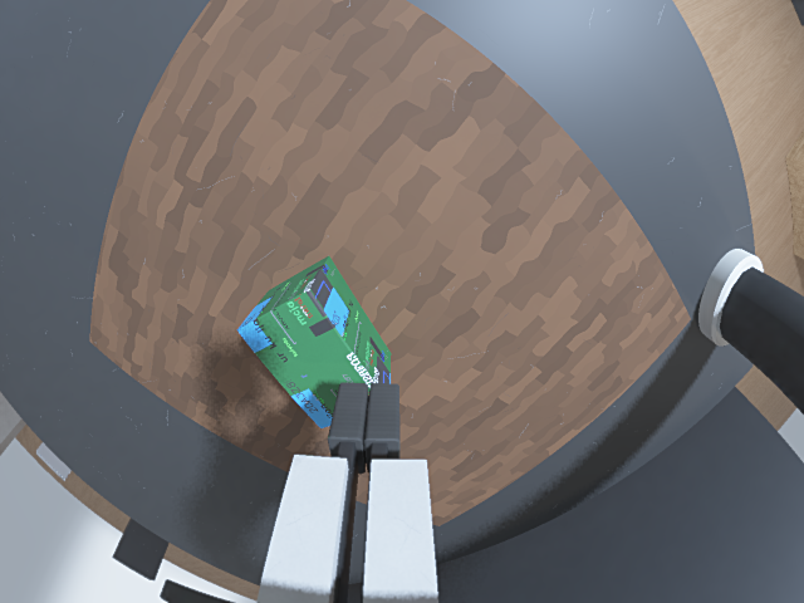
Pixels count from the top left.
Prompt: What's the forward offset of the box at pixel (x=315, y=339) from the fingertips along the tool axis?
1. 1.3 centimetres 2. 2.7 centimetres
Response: 2

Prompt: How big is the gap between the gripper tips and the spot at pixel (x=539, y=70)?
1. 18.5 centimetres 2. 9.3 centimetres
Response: 1

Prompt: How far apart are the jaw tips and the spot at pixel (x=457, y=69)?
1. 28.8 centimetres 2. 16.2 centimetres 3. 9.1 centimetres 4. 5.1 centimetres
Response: 2

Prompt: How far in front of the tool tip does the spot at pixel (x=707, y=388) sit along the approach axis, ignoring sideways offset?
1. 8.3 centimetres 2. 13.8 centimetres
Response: 1

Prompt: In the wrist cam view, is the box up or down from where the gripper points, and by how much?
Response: 1.2 centimetres up

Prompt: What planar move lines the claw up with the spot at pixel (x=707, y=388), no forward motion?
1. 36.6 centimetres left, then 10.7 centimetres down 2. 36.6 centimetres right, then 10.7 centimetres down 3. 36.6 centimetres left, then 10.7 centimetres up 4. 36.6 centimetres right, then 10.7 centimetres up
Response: 2

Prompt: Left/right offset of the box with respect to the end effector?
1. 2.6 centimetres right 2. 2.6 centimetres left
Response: 2

